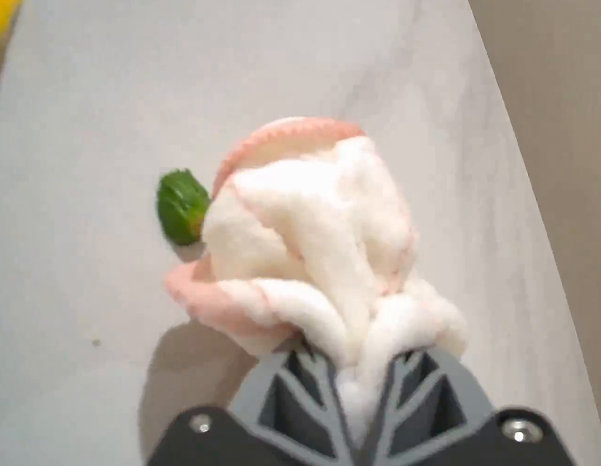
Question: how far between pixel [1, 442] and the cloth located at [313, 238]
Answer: 7.6 cm

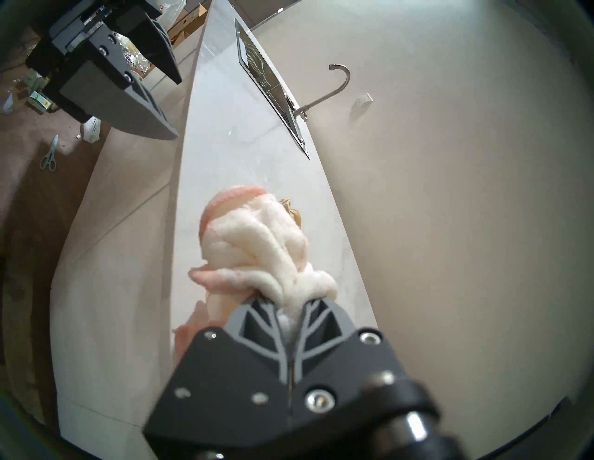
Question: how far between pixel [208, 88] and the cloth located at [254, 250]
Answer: 32.9 cm

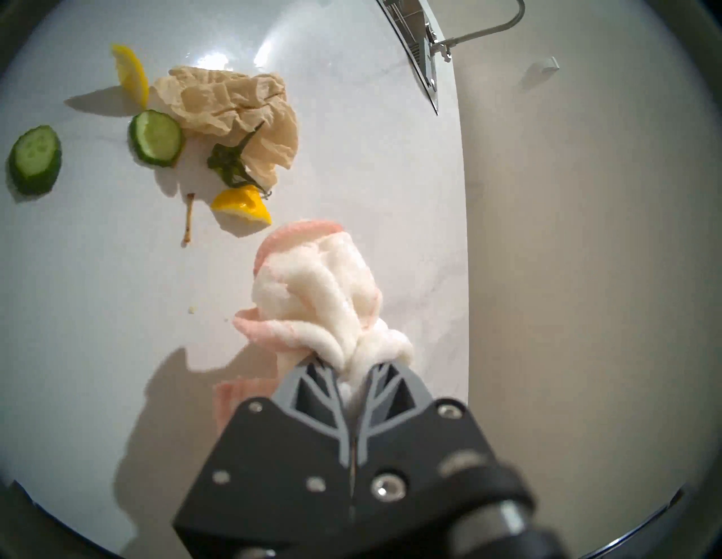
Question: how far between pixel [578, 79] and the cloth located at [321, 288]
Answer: 136.2 cm

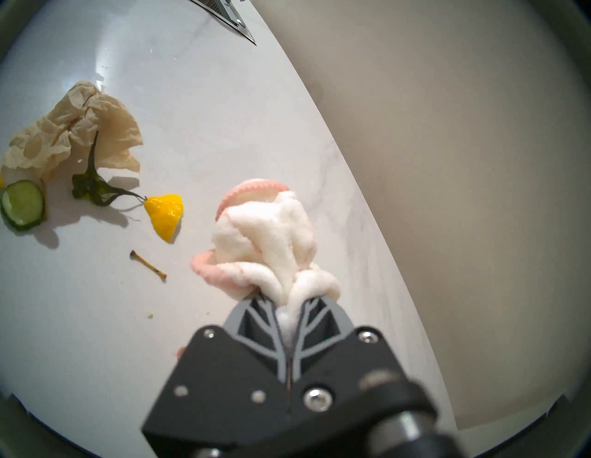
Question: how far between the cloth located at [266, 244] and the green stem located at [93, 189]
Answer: 11.8 cm

